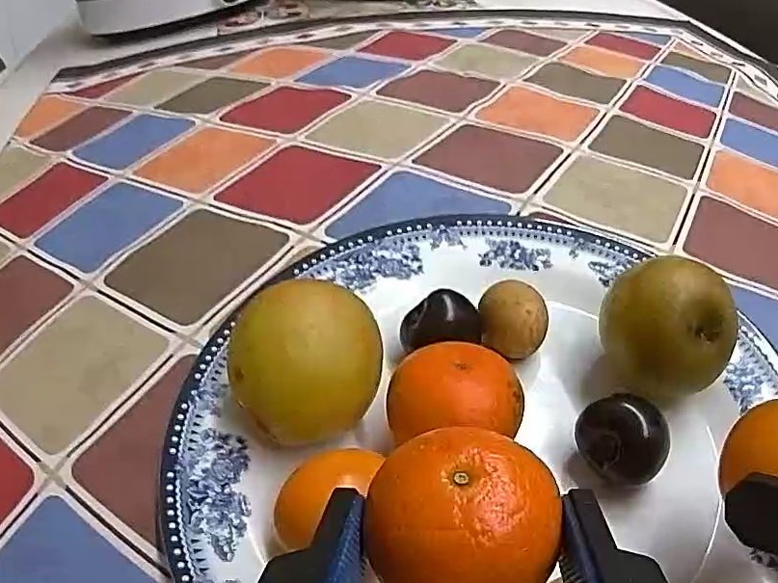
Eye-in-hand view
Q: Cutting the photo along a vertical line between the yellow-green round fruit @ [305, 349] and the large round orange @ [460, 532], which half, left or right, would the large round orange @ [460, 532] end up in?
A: right
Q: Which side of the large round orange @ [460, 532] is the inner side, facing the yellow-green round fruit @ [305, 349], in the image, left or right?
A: left
